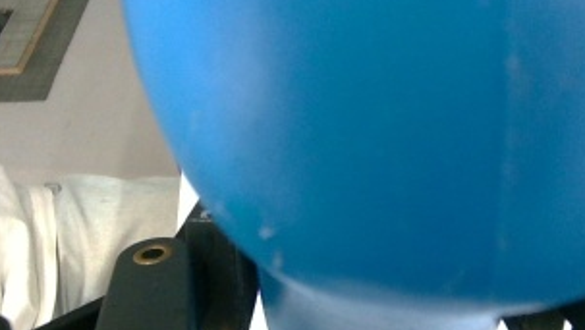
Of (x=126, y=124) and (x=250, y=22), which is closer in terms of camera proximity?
(x=250, y=22)

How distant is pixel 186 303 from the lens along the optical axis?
0.07m

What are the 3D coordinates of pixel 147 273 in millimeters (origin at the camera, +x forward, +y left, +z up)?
(72, 24, -18)

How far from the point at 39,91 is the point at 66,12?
0.39 m

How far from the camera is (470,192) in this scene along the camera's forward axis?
4.7 centimetres

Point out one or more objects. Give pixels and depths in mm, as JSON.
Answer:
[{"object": "bottle", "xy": [439, 99], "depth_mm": 43}]

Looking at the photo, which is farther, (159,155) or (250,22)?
(159,155)

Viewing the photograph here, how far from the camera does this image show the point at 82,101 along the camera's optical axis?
132.4 cm

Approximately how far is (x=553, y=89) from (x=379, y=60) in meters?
0.02

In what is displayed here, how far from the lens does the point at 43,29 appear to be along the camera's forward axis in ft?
4.93

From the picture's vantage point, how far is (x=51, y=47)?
1458mm

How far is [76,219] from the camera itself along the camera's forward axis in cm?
47.5

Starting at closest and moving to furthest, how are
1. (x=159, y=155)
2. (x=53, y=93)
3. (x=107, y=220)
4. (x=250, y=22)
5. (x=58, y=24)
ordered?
(x=250, y=22), (x=107, y=220), (x=159, y=155), (x=53, y=93), (x=58, y=24)

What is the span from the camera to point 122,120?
1.28 metres

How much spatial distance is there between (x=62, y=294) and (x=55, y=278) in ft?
0.08

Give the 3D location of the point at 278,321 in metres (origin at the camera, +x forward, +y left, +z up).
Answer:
(0.085, 0.003, -0.031)

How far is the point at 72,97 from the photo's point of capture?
133.2 centimetres

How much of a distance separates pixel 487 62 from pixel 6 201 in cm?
51.2
